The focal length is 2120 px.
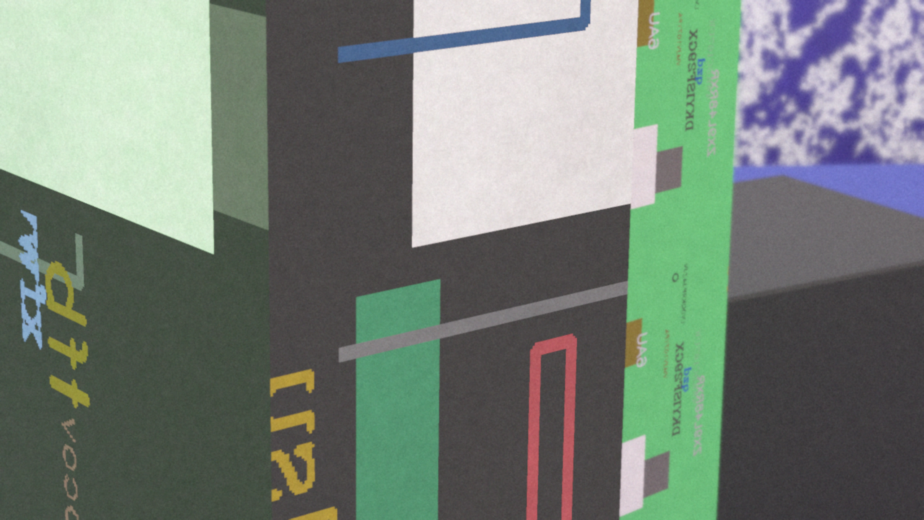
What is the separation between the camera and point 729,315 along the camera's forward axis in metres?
0.438

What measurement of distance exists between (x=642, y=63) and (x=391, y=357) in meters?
0.124

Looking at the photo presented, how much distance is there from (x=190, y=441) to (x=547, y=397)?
0.045m

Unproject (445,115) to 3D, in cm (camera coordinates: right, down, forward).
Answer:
(-0.2, -1.7, 24.6)

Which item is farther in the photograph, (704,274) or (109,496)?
(704,274)

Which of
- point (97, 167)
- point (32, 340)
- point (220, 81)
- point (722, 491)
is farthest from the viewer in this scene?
point (722, 491)

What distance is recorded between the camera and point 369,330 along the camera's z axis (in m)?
0.246

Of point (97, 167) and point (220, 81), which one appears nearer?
point (220, 81)

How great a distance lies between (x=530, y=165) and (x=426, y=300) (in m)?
0.021

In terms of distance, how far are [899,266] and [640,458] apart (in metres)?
0.110

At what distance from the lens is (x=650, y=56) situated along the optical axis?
1.180 ft

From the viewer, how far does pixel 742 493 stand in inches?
17.83

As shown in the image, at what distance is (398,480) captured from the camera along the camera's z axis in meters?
0.254

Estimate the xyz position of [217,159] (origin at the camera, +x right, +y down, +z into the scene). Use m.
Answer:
(-0.028, -0.011, 0.240)

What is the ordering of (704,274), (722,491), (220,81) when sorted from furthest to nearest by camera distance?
(722,491)
(704,274)
(220,81)

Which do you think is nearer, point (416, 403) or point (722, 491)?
point (416, 403)

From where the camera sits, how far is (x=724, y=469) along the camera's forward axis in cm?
44.8

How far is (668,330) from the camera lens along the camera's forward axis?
0.379 meters

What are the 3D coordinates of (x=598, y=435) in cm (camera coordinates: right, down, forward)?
(1.8, 2.3, 27.4)

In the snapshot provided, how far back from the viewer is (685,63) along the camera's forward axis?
1.203ft

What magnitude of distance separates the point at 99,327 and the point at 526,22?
0.067 metres

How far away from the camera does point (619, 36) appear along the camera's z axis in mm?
261

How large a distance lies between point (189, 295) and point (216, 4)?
0.118ft
